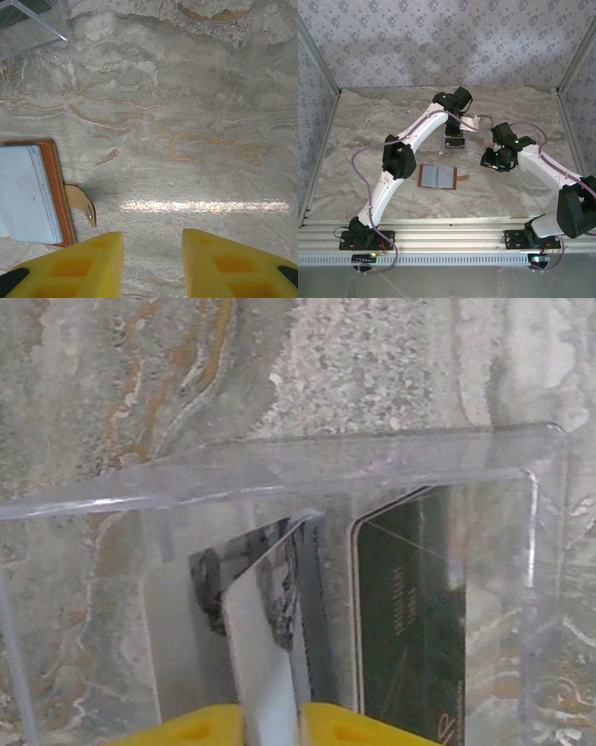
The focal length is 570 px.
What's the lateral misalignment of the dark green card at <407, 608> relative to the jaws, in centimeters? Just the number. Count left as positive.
-2.9
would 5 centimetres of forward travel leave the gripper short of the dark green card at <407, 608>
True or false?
false
